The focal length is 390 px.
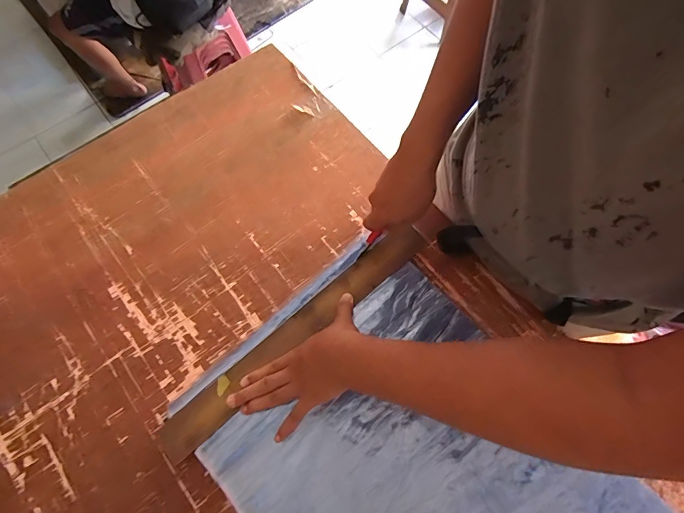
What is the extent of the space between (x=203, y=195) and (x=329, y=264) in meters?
0.238

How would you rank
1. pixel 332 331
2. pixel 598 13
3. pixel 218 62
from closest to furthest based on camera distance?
pixel 598 13
pixel 332 331
pixel 218 62

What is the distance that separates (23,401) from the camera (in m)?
0.510

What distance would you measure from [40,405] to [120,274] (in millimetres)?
194

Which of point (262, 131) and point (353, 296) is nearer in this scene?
point (353, 296)

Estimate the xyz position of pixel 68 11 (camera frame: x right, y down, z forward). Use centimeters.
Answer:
(-87.2, -78.1, 123.5)

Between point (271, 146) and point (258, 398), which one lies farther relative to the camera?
point (271, 146)

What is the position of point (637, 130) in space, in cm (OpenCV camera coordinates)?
(15.3, -6.5, 20.1)

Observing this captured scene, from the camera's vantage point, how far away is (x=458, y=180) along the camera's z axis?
558mm

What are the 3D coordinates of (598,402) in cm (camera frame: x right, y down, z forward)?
(15.2, 8.7, 23.0)

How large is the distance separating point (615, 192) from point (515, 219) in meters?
0.145

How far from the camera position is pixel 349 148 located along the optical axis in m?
0.666

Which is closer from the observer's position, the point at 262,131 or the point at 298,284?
the point at 298,284

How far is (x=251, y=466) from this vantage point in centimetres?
47.4

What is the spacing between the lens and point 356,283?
1.836 feet

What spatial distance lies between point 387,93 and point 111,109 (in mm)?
1268

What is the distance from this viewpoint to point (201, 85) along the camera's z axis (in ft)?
2.280

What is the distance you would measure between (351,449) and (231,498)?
15.2cm

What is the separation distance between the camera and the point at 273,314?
55.5 centimetres

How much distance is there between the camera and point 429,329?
54.5 cm

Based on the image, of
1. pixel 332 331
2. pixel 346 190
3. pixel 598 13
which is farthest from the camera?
pixel 346 190

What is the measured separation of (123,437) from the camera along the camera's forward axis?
0.498m

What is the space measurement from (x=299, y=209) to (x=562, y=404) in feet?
1.512
